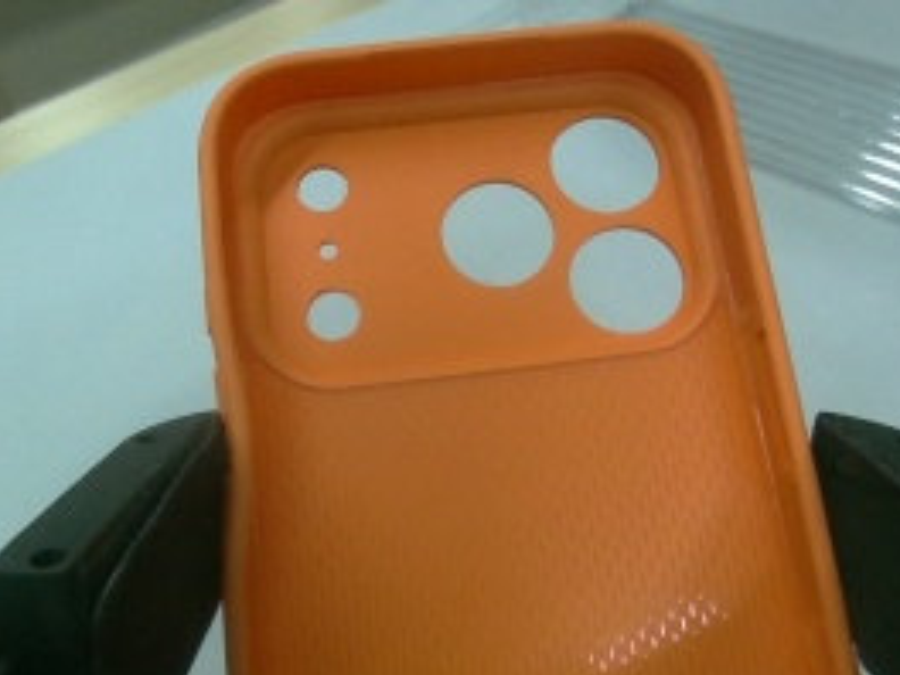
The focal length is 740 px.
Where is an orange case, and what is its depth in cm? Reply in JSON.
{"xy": [540, 639], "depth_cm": 8.7}
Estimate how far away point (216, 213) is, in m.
0.093
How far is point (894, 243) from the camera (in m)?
0.244
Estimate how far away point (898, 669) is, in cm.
7.2
